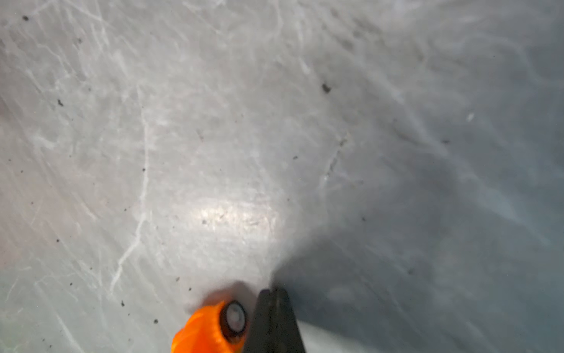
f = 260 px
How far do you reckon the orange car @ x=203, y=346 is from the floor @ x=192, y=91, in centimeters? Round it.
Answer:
8 cm
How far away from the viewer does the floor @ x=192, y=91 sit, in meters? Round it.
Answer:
0.09 m
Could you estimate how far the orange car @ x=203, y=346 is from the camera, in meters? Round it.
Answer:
0.09 m
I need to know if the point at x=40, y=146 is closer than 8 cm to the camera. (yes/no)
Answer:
no
